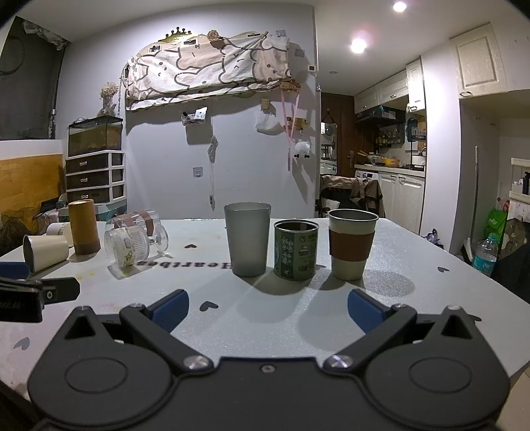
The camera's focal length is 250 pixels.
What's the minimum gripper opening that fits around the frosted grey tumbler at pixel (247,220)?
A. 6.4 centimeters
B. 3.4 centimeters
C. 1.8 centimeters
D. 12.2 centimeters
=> A. 6.4 centimeters
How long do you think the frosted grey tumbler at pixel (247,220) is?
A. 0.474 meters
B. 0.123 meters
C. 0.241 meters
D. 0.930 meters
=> B. 0.123 meters
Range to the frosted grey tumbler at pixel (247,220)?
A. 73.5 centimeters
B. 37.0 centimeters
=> B. 37.0 centimeters
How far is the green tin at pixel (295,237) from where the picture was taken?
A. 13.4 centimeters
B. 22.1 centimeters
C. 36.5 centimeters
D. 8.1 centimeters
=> C. 36.5 centimeters
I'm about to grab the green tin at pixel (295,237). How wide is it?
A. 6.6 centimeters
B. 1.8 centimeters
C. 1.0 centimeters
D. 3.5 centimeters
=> A. 6.6 centimeters
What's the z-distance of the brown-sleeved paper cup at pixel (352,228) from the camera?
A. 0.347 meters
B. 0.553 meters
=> A. 0.347 meters
